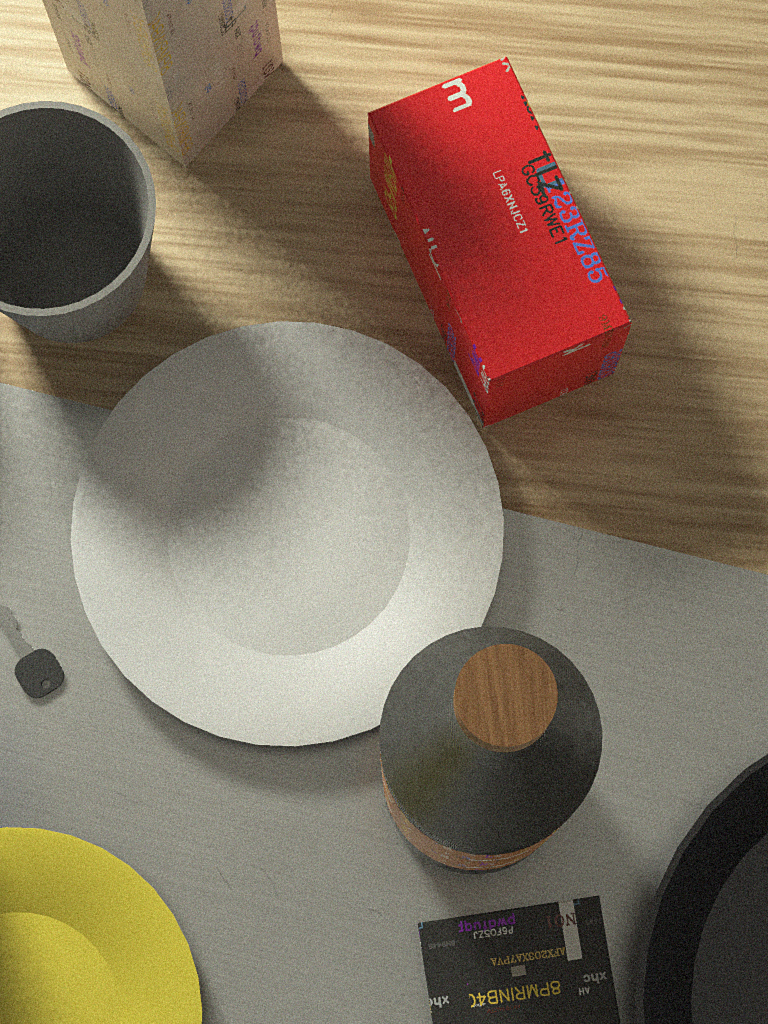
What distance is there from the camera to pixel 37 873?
36.76 inches

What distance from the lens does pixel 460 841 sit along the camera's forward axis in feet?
2.493

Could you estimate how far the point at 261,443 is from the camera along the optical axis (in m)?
0.978

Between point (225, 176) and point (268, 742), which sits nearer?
point (268, 742)

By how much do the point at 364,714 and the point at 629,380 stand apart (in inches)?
7.40

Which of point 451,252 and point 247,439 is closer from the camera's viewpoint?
point 451,252

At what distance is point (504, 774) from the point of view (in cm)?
71.9

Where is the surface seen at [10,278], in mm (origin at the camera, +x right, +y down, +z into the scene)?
(-164, -103, 994)

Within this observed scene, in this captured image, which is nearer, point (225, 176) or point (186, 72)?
point (186, 72)

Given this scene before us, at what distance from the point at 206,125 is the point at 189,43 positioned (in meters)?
0.087

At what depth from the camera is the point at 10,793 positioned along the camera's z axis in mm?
952

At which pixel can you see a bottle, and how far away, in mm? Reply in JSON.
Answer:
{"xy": [487, 748], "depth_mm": 668}

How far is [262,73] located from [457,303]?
0.167 m

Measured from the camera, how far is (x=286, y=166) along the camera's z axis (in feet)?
3.306

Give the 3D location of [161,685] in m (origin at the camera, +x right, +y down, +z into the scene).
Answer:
(-0.093, 0.073, 0.945)

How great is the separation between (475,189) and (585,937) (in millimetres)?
306

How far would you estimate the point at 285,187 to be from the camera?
100.6cm

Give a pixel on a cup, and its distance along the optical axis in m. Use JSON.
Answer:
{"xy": [71, 221], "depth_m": 0.999}

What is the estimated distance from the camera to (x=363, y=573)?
0.966 meters
